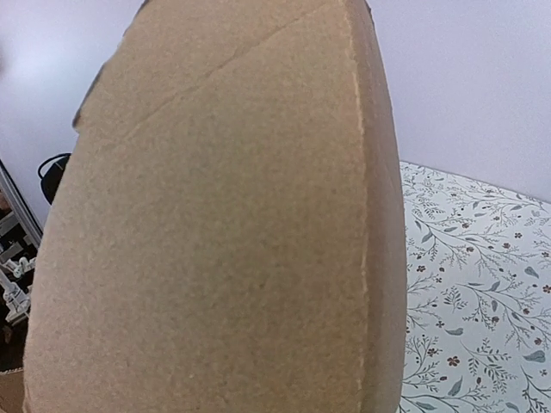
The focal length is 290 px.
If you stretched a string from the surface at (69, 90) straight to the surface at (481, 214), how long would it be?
About 117.2 cm.

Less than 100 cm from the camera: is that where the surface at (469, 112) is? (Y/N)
Y.

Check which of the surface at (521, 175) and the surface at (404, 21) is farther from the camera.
The surface at (404, 21).

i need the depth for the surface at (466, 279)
About 41.3 cm.

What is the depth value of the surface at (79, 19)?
About 62.9 cm.

